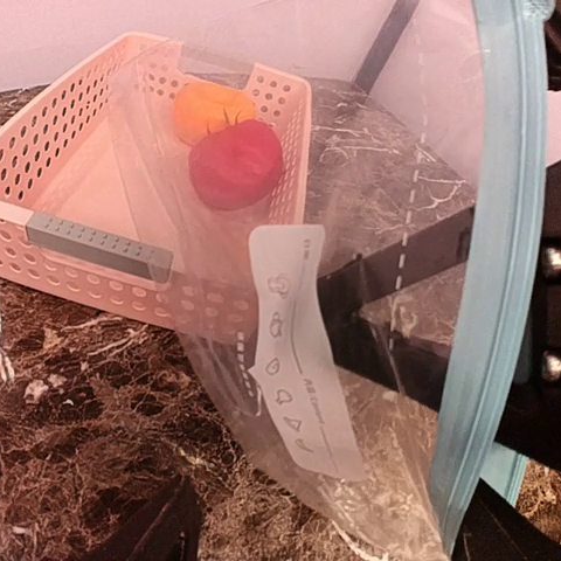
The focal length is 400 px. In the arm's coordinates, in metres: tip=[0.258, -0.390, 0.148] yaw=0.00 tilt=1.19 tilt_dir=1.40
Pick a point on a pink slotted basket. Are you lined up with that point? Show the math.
Pink slotted basket: at (48, 166)
Going straight down, the gripper lands at: (226, 537)
Gap right in the image ≈ -0.192 m
Gap up in the image ≈ 0.227 m
Image right, in the arm's axes = (cos(yaw), sin(yaw)) = (cos(0.00), sin(0.00)) = (1.000, 0.000)
Image up, in the arm's axes = (-sin(yaw), cos(yaw)) = (0.000, 1.000)
Move = gap right · image right + gap up · image up = -0.192 · (1.000, 0.000) + 0.227 · (0.000, 1.000) = (-0.192, 0.227) m
Target = tip + move = (0.258, -0.390) + (-0.192, 0.227) = (0.066, -0.163) m
Length of the move = √((-0.192)² + 0.227²) = 0.297 m
Lined up (within 0.02 m)? 0.297 ≥ 0.02, so no
